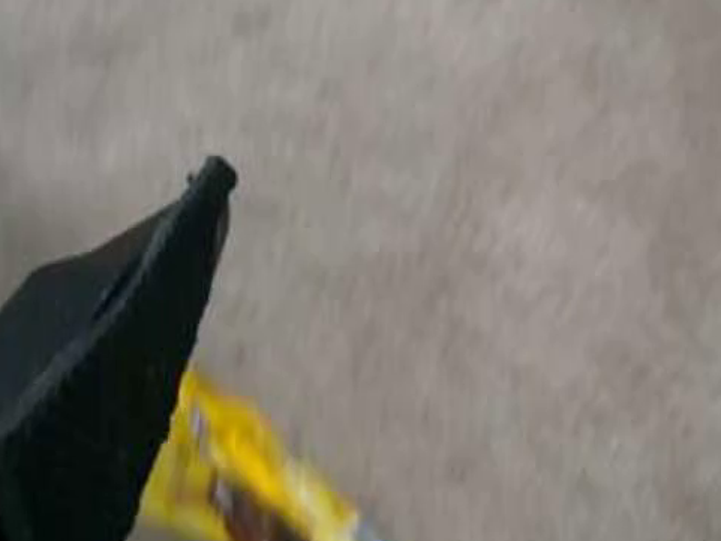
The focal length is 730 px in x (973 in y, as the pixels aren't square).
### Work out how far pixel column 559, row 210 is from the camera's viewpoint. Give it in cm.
45.6cm or so.

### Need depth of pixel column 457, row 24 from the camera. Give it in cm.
I'd say 54.5cm.

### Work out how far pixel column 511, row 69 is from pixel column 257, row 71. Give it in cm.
roughly 18.0cm

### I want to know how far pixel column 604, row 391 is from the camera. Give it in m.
0.393m.

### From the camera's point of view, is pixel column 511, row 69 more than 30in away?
No

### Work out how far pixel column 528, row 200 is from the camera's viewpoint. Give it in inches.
It's about 18.1in away.

